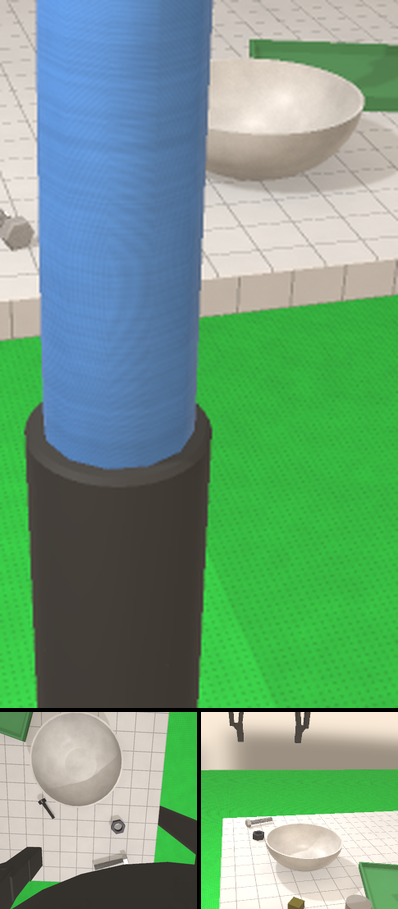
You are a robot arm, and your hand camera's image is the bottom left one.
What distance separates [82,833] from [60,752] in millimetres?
167

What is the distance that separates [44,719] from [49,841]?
242 millimetres

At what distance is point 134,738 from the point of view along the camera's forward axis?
12.48 inches

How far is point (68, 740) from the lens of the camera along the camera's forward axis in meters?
0.313

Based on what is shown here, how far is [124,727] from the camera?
1.031 feet

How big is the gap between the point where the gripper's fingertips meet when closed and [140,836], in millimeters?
248

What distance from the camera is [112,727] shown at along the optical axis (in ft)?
1.034

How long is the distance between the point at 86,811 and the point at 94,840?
6.7 centimetres

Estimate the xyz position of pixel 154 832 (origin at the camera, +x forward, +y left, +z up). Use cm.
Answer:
(34.5, -11.8, -4.6)

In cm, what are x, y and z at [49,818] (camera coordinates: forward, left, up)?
(34.9, 10.2, -1.6)

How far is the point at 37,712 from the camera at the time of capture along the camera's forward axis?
0.316 metres

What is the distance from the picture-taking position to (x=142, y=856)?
355 mm

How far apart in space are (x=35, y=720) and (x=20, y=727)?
3.1cm

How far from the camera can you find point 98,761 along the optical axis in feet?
1.056

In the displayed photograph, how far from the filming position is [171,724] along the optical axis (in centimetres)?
109.0

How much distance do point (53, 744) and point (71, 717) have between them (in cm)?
5.7

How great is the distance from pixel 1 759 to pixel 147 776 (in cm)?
29.0

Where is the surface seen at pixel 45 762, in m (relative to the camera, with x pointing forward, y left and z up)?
(0.309, 0.097, 0.088)

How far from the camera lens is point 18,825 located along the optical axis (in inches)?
13.93
